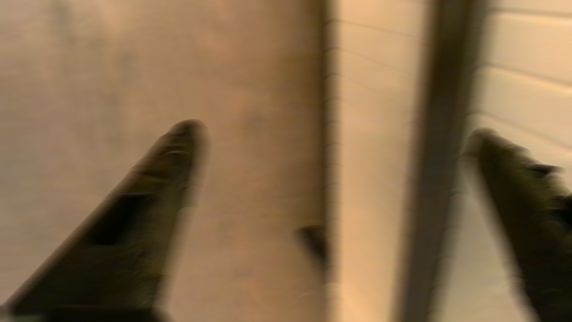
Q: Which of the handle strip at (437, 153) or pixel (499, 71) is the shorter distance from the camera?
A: Pixel (499, 71) sits closer.
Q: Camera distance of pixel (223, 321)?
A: Around 54.1 centimetres.
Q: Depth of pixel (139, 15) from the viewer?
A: It's 34.5 centimetres away.
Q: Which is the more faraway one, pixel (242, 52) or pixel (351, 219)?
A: My answer is pixel (242, 52).
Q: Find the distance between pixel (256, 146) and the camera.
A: Around 44.3 centimetres.
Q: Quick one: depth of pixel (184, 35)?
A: Looks like 36.5 centimetres.
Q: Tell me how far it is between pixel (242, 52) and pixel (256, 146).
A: The distance is about 11.2 centimetres.
